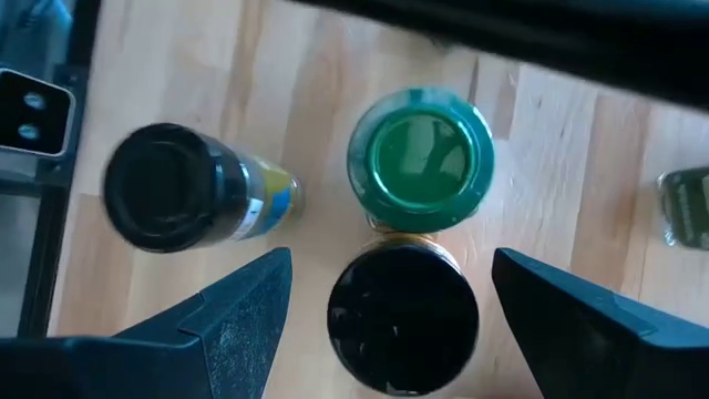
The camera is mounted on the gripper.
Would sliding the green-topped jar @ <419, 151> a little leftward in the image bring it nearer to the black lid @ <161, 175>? yes
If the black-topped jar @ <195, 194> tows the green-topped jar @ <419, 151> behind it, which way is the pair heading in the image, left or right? left
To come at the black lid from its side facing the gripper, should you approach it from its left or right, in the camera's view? right
